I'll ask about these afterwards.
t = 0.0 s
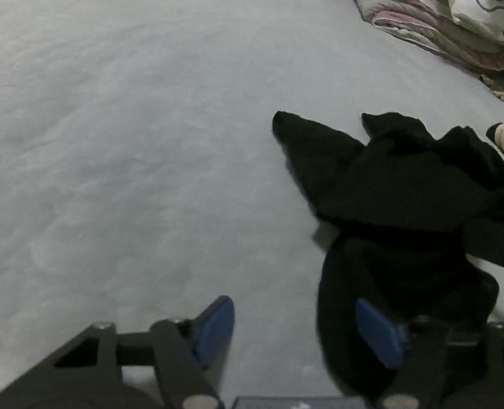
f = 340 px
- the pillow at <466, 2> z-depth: 0.611 m
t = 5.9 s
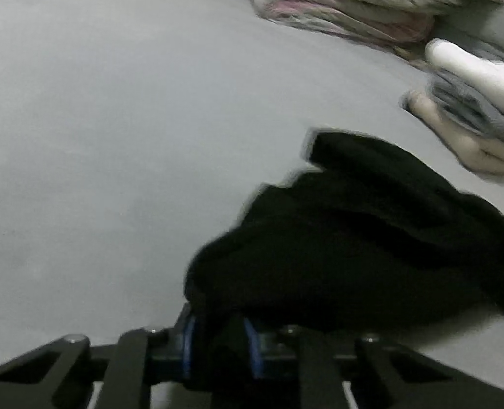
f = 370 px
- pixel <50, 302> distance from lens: 0.163 m
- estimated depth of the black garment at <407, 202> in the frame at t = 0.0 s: 0.190 m
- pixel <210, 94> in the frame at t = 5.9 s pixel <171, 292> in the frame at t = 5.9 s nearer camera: pixel <171, 292> in the frame at t = 5.9 s
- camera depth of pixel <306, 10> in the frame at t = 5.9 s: 0.848 m
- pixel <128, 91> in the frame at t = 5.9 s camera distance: 0.368 m
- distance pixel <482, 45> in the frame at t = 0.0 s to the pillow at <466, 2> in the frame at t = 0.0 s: 0.166 m
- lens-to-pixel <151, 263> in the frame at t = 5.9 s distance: 0.200 m
